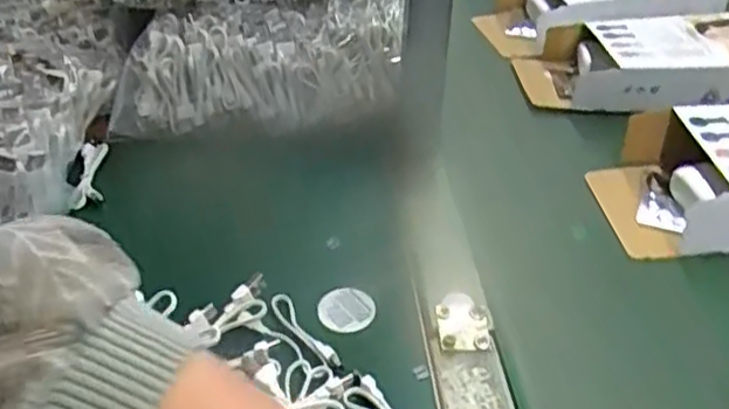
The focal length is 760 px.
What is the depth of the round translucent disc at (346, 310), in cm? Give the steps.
Opposite edges: (316, 310), (376, 310)
True size ~ 3.7 cm
Size in the image = 376 - 316 = 60 px
Distance = focal length * true size / size in the image = 760 * 3.7 / 60 = 46.9 cm
